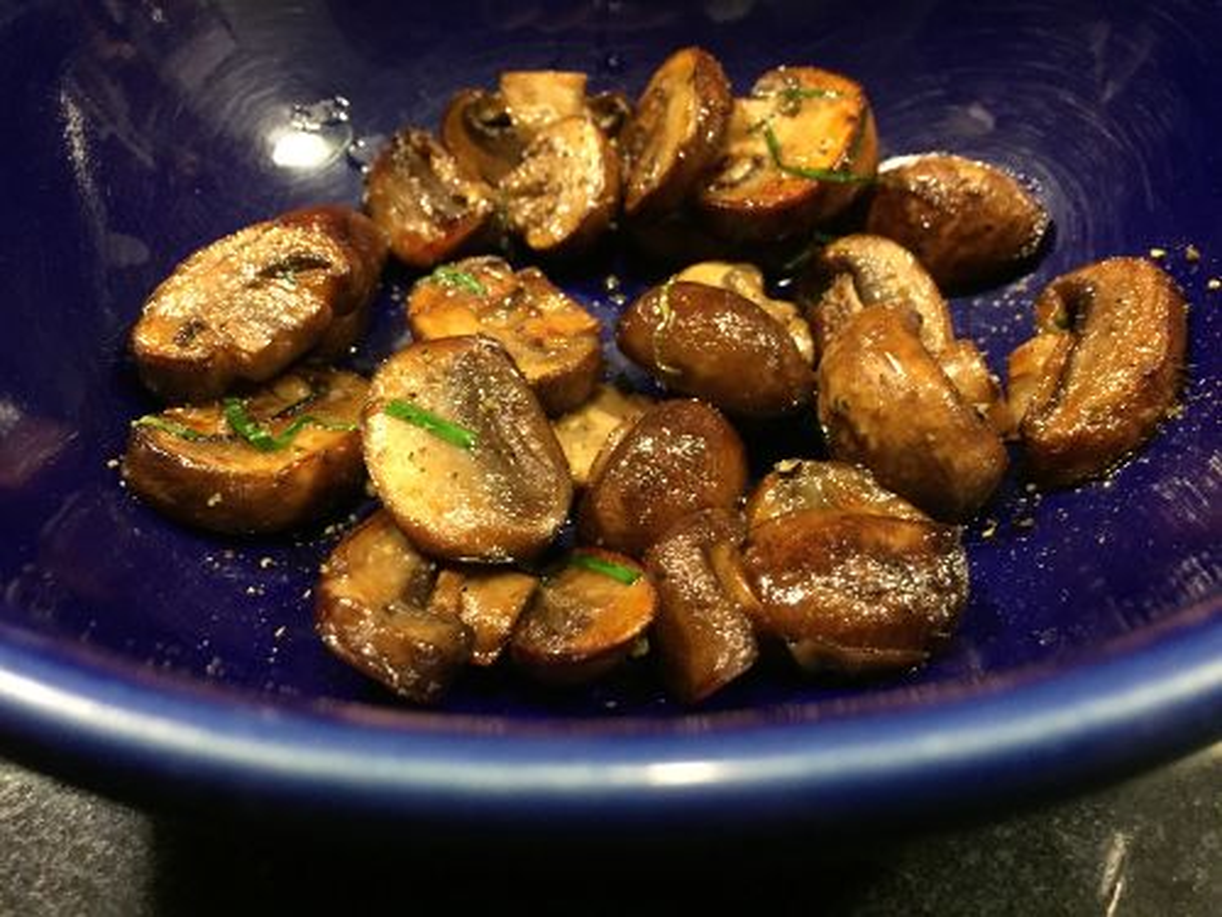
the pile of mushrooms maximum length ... 14.2 cm
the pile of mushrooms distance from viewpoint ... 29.0 cm
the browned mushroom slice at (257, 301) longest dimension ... 3.9 cm
